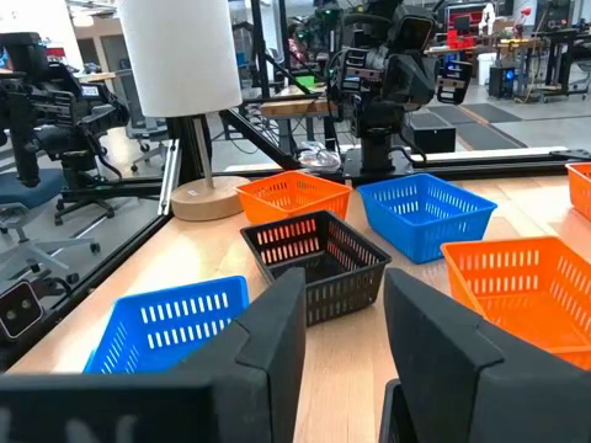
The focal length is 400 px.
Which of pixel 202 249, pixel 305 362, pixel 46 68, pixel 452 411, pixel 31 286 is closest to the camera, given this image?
pixel 452 411

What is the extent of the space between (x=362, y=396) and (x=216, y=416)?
0.281 meters

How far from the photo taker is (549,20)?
3.726 meters

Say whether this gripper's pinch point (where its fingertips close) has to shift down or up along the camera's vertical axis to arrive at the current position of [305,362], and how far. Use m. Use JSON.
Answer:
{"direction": "down", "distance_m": 0.098}

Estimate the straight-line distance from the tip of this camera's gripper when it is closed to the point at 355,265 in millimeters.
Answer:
324

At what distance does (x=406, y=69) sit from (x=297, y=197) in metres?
0.242

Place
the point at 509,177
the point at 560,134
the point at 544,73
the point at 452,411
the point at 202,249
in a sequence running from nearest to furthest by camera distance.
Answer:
the point at 452,411 < the point at 202,249 < the point at 509,177 < the point at 560,134 < the point at 544,73

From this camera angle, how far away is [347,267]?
1.462 ft

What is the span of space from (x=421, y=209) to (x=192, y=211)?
0.360 meters

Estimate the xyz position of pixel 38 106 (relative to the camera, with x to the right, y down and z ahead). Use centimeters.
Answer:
(-47.4, -21.3, 75.5)

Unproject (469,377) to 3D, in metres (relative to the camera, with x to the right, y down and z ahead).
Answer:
(0.028, 0.025, 0.063)

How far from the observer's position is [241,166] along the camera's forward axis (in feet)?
2.771

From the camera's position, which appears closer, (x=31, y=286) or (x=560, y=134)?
(x=31, y=286)

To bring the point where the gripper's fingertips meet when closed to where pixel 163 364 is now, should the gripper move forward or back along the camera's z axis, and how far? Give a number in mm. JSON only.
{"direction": "forward", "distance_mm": 239}

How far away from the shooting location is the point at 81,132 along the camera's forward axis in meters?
0.819

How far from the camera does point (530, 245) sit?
0.364 metres

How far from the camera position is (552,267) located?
0.361 meters

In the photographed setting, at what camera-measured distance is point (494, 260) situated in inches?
14.51

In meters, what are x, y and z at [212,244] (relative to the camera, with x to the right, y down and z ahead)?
(-0.116, 0.032, 0.567)

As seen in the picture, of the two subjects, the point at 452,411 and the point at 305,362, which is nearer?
the point at 452,411

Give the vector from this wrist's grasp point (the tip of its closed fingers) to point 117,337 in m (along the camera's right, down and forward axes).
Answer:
(-0.157, 0.074, 0.215)

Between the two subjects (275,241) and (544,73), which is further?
(544,73)

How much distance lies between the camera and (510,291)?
1.236ft

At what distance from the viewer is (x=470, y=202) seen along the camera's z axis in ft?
1.572

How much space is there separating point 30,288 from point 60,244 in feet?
7.808

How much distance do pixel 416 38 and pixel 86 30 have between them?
368.7cm
